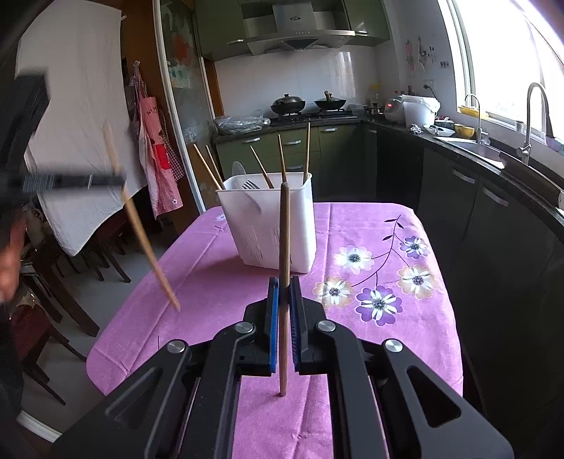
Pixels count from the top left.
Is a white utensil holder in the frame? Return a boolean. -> True
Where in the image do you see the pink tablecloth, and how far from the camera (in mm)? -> column 219, row 268, 412 mm
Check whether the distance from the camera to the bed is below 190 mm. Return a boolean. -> Not in the image
